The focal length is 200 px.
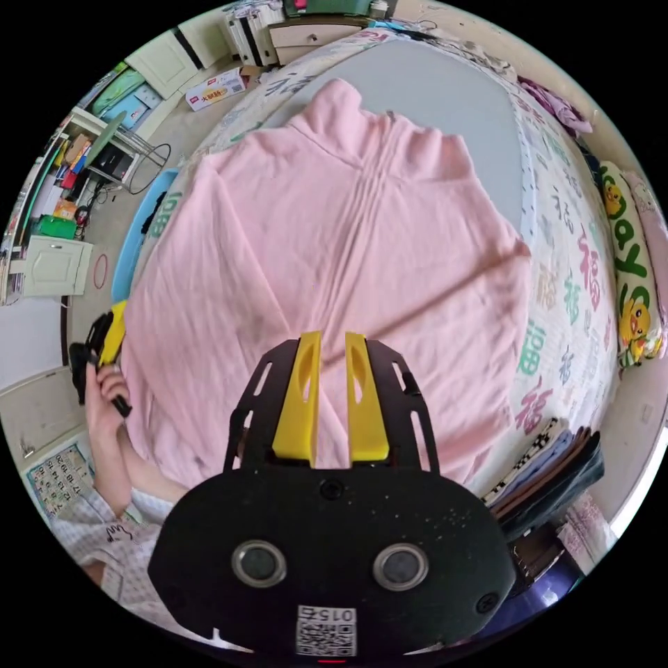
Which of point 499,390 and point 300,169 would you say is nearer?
point 300,169

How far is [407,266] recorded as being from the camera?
51.1cm

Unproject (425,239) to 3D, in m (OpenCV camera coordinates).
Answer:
(0.255, -0.294, 0.494)

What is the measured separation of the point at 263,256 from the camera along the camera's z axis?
0.48 meters

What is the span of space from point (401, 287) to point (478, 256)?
0.30 metres

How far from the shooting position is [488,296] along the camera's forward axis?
531 mm

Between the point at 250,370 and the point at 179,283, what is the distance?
34.9 centimetres

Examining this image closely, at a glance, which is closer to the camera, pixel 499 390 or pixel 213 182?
pixel 213 182

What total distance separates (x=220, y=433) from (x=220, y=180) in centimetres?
81.2

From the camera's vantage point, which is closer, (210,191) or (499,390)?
(210,191)

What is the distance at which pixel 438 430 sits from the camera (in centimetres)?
61.2

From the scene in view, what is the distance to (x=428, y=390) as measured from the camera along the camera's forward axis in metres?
0.60

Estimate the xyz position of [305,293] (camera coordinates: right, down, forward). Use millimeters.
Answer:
(-81, -127, 507)

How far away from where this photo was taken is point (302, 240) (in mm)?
480

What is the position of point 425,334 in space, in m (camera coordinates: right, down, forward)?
(0.265, -0.024, 0.558)

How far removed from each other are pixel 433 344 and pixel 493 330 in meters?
0.25

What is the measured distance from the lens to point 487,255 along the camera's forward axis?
503 millimetres

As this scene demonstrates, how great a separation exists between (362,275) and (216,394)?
0.55m

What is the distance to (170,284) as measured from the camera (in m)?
0.47

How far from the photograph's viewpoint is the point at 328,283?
0.51 metres

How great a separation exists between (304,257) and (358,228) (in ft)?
0.54
